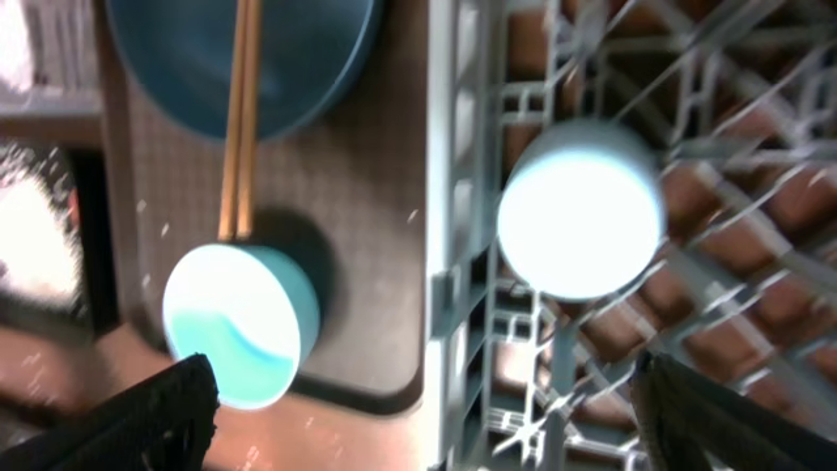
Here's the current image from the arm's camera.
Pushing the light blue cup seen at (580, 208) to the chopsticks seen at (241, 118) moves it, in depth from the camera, farther
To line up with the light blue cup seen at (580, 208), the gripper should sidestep right.
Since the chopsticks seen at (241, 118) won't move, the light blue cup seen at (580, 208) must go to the left in the image to meet it.
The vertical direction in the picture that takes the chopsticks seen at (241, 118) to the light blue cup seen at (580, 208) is down.
